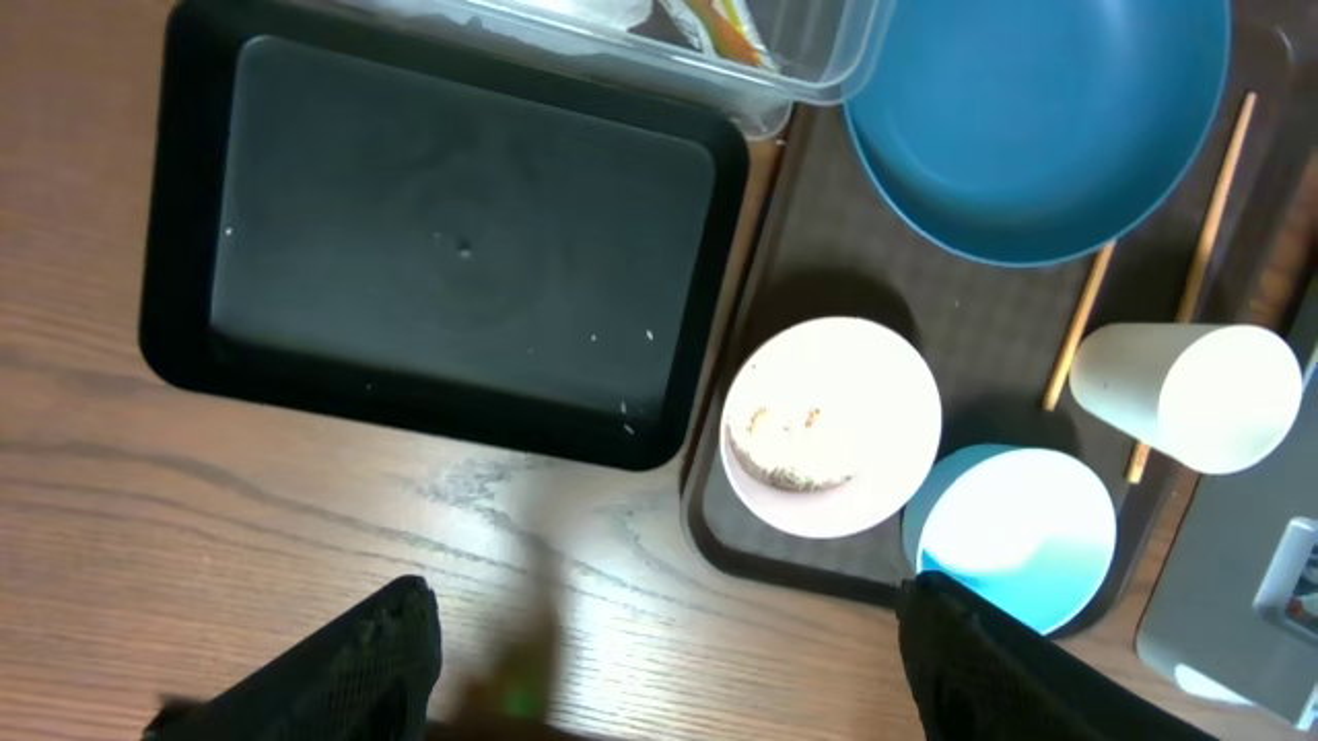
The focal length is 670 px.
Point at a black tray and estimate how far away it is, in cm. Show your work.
Position in the image: (445, 215)
Endpoints: (154, 180), (719, 286)
Size in the image = sqrt((719 - 154)**2 + (286 - 180)**2) = 575 px
Real size ~ 27.6 cm
Distance from the camera = focal length * real size / size in the image = 670 * 27.6 / 575 = 32.2 cm
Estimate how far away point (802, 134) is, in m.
0.366
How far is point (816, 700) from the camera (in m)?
0.439
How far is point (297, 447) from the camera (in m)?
0.375
